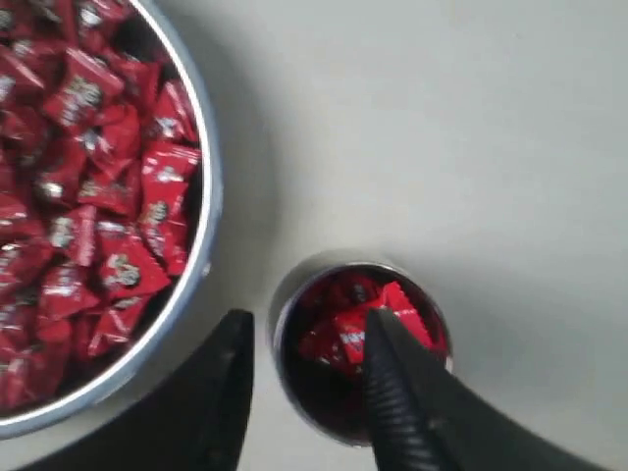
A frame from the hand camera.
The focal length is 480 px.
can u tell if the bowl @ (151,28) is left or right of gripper left
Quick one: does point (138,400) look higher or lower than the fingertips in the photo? lower
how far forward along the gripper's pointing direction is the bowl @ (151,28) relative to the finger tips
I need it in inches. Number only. 5.2
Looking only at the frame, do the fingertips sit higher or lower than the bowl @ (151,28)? lower
